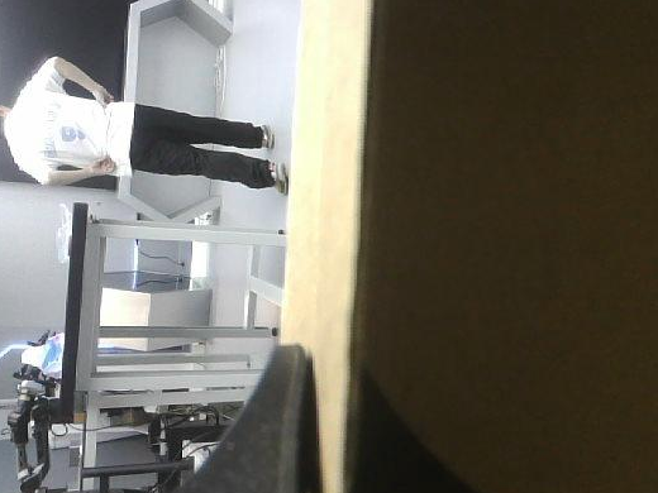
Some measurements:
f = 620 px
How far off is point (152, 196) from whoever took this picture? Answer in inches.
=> Roughly 129.0 in.
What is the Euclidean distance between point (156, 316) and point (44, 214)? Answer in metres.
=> Roughly 0.969 m.
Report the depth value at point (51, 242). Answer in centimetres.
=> Roughly 374.1 cm.
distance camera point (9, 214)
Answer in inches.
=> Roughly 143.3 in.
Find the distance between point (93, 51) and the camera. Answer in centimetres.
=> Roughly 356.3 cm.
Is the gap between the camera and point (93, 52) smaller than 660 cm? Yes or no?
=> Yes.
